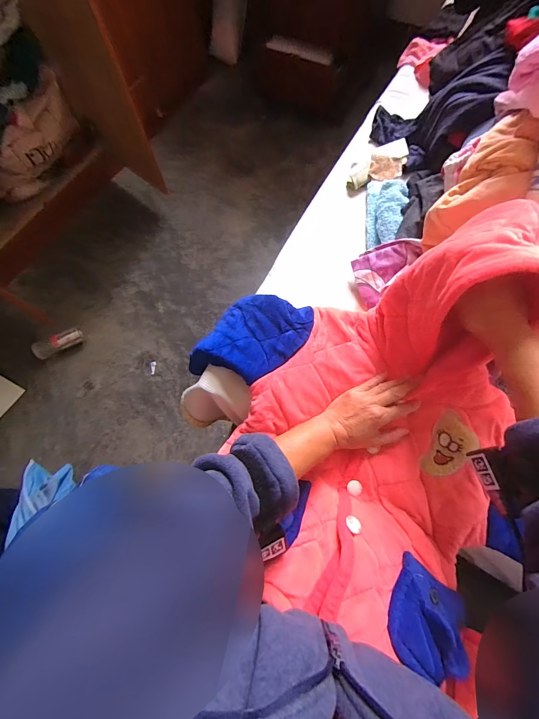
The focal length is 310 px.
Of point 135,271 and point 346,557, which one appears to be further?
point 135,271

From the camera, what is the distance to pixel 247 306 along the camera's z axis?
1.722 feet

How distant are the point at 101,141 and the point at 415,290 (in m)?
1.363

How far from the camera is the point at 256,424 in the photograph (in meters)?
0.464

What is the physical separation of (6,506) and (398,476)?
42.30 inches

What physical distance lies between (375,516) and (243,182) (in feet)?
4.295

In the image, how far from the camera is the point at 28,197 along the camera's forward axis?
117.4 cm

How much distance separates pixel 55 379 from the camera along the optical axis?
1.007 meters

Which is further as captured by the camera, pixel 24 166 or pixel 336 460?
pixel 24 166

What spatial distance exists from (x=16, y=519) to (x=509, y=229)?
1.156 metres

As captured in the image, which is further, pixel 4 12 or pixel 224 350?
pixel 4 12

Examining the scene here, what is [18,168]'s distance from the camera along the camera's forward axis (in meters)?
1.004

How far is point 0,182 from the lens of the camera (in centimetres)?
108.8

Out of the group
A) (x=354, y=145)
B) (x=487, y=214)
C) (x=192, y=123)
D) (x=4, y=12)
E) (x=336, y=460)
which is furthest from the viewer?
(x=192, y=123)

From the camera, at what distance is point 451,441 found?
17.51 inches

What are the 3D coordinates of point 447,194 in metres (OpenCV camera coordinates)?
(0.259, -0.239, 0.449)

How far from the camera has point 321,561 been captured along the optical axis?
1.226ft

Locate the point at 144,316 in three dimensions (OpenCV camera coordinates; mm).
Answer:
(-437, -152, 1079)

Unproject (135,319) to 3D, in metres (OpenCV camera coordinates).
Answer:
(-0.464, -0.140, 1.071)

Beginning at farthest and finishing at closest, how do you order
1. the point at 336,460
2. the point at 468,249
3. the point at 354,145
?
the point at 354,145 → the point at 336,460 → the point at 468,249

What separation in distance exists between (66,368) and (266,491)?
968 millimetres

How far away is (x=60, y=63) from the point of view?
1.000 metres

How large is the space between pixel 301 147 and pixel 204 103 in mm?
605
